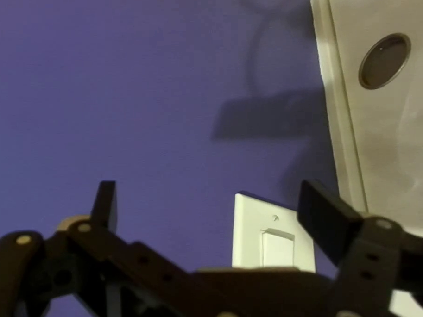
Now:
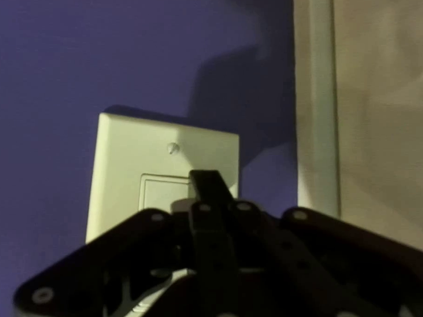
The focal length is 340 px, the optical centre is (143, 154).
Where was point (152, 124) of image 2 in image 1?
[263, 203]
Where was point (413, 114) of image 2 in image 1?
[411, 207]
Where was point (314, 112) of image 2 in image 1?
[353, 207]
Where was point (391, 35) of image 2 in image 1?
[392, 167]
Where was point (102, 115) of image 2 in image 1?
[237, 194]
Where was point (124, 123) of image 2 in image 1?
[250, 200]
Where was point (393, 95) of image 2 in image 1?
[398, 198]
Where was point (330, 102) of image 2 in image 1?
[362, 202]
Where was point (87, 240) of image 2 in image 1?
[232, 262]
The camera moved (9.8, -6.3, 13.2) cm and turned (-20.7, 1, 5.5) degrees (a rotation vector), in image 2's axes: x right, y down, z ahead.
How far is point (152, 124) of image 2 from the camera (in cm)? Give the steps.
Same point in image 1: (263, 203)
Lens distortion: small
Corrected for the turn = (263, 203) rotated by (20.7, -1, -5.5) degrees = (257, 67)
Shift in x = 257 - 152 = 105 px
Pixels from centre = 257 - 143 = 114 px
Depth = (focal length * move right - pixels from centre * move ahead) / shift = (340 * 9.8 - 114 * 13.2) / 105 = (3332 - 1504.8) / 105 = 1827.2 / 105 = 17.4 cm
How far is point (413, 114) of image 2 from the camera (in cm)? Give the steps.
Same point in image 1: (411, 207)
Lens distortion: small
Corrected for the turn = (411, 207) rotated by (20.7, -1, -5.5) degrees = (405, 57)
Shift in y = 57 - 114 = -57 px
Pixels from centre = 57 - 154 = -97 px
Depth = (focal length * move down - pixels from centre * move ahead) / shift = (340 * (-6.3) - (-97) * 13.2) / (-57) = (-2142 - (-1280.4)) / (-57) = -861.6 / (-57) = 15.1 cm
